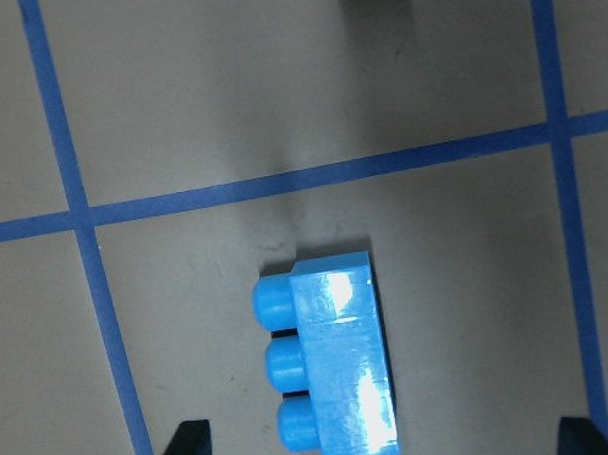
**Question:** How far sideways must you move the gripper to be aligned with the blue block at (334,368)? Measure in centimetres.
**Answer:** left: 1.7 cm

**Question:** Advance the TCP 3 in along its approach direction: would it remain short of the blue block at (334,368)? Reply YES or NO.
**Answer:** YES

